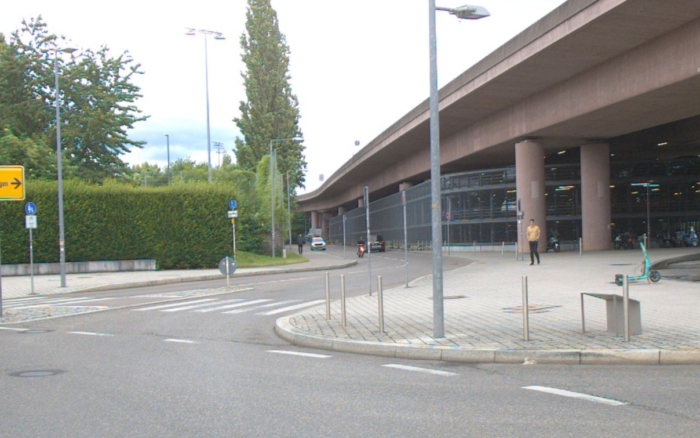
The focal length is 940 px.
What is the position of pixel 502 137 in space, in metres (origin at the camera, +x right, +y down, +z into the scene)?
(11.26, -5.74, 68.59)

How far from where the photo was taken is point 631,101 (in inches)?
1877

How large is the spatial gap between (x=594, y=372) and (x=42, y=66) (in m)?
41.1

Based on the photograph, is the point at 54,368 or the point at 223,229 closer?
the point at 54,368

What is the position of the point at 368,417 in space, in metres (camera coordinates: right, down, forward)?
(0.17, 1.77, 8.72)

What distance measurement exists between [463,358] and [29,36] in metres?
40.2

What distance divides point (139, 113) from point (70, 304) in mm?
23840

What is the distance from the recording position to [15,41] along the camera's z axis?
157 ft

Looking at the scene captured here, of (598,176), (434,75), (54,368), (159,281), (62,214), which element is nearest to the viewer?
(54,368)

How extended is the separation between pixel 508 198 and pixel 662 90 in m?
31.1

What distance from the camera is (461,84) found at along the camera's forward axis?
63693 mm

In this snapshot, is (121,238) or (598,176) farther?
(598,176)

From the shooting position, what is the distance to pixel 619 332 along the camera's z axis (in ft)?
45.3

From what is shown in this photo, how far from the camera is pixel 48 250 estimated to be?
42702 millimetres

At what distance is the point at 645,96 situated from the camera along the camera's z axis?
46.4m

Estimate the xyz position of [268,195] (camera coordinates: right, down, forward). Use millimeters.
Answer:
(-5930, -1636, 68643)

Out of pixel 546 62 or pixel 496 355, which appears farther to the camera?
pixel 546 62

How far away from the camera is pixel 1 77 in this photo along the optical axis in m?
48.5

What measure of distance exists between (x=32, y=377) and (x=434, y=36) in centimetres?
758

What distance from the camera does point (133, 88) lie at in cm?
5020

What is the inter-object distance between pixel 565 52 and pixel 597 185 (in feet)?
61.7

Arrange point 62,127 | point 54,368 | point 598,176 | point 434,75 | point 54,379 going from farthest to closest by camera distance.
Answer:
point 598,176 → point 62,127 → point 434,75 → point 54,368 → point 54,379

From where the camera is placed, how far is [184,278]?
39070 millimetres
